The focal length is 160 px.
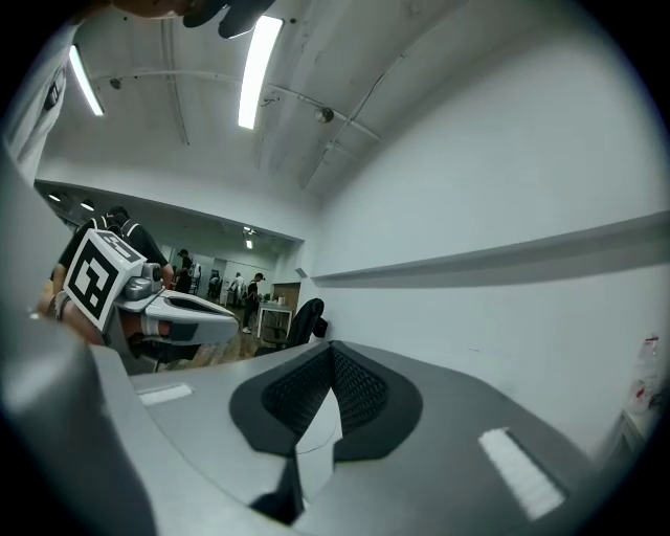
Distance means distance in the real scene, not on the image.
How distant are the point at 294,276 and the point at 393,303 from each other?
3190mm

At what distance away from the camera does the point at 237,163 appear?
91.15 inches

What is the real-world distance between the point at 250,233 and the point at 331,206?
3457 millimetres

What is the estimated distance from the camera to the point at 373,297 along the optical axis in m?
1.47

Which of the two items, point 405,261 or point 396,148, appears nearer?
point 405,261

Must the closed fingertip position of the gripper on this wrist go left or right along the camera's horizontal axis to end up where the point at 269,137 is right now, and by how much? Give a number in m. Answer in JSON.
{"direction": "left", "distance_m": 0.993}

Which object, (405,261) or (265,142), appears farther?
(265,142)

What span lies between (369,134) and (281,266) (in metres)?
4.61

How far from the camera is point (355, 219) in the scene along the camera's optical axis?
1758mm

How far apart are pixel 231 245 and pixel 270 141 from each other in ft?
12.79

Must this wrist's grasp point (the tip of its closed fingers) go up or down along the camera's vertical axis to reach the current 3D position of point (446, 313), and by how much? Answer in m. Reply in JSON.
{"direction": "down", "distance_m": 0.251}

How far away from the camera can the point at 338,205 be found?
7.504 feet

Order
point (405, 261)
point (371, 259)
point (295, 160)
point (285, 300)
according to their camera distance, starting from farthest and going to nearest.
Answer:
point (285, 300) > point (295, 160) > point (371, 259) > point (405, 261)

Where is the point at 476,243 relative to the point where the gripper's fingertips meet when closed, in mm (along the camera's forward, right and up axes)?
(518, 706, 158)

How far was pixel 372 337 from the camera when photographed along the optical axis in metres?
1.35

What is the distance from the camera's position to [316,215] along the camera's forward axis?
3.04 m

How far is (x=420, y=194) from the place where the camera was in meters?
1.00

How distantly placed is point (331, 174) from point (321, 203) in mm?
682

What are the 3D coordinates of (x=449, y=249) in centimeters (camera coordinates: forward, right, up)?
(75.7, 62.7, 8.2)

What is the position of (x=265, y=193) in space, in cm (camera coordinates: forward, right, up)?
(257.8, -129.2, 130.2)

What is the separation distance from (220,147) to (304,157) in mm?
1571

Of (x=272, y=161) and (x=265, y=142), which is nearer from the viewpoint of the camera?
(x=265, y=142)

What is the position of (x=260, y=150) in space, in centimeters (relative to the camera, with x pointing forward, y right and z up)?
(217.5, -129.7, 195.0)

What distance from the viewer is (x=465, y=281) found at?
0.77 meters

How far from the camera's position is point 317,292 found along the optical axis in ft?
8.82

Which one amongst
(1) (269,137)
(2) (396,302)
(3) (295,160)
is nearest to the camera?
(2) (396,302)

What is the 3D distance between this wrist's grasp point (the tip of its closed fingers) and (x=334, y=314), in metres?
2.03
